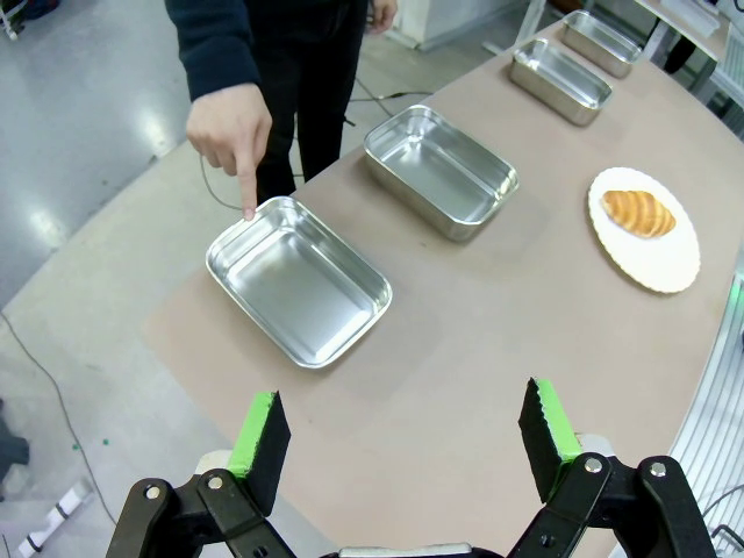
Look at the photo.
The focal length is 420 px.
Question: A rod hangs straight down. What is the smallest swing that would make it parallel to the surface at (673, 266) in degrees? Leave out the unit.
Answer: 83

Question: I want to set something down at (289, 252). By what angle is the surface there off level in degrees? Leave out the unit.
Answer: 6

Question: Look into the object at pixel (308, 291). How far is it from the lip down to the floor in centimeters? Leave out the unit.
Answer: 5

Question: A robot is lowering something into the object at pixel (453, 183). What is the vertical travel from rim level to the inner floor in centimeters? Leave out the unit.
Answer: 5

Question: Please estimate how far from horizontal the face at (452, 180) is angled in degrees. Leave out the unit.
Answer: 1

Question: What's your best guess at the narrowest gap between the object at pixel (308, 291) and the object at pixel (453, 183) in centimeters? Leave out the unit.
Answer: 10

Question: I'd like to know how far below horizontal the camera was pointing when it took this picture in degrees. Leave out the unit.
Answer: 64

